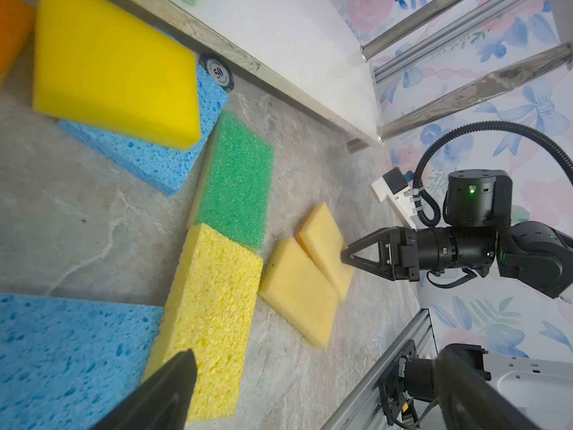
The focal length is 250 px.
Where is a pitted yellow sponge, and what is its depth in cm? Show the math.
Location: (321, 240)
Endpoints: (308, 215), (347, 292)
Apparent size = sqrt((347 - 308)**2 + (292 - 215)**2) = 86 px
Physical size ~ 12.1 cm
Depth = focal length * physical size / apparent size = 250 * 12.1 / 86 = 35.2 cm
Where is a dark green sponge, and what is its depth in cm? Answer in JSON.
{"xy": [229, 205], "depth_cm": 22.6}
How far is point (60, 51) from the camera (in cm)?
13.4
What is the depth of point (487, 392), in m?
0.071
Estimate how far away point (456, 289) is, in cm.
71.8
